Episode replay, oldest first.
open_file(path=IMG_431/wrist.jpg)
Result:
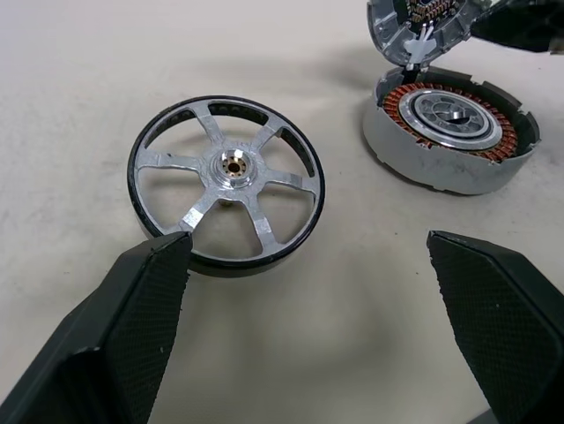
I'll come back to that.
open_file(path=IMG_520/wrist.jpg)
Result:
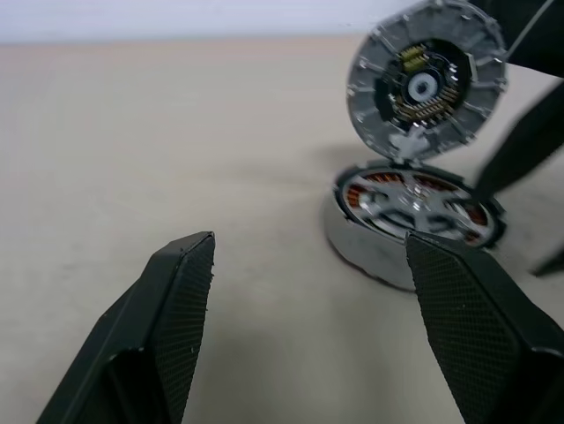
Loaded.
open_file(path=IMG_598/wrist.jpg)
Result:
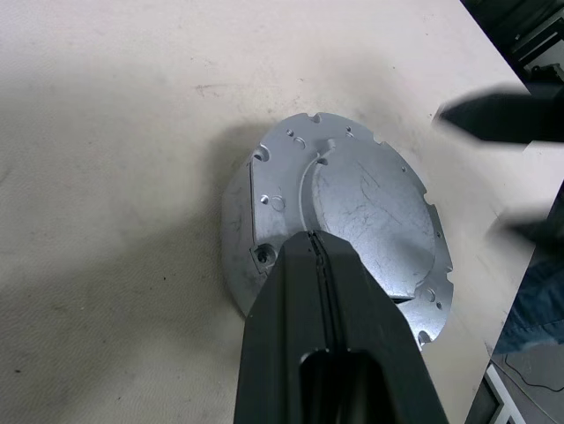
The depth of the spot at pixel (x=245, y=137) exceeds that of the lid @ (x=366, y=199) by 3.2 centimetres.
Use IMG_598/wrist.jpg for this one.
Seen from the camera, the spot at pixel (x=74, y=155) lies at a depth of 11.2 centimetres.
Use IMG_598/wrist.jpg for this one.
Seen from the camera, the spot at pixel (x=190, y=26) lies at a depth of 16.5 centimetres.
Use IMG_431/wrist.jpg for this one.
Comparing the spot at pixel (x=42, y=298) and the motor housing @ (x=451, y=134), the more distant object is the motor housing @ (x=451, y=134).
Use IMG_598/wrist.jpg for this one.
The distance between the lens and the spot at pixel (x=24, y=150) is 10.5 centimetres.
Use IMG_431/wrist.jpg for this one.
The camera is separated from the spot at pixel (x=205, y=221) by 15.1 centimetres.
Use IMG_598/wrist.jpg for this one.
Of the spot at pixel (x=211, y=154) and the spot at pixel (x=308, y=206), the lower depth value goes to the spot at pixel (x=308, y=206).
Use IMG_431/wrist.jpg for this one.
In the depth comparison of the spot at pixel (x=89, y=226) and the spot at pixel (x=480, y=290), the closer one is the spot at pixel (x=480, y=290).
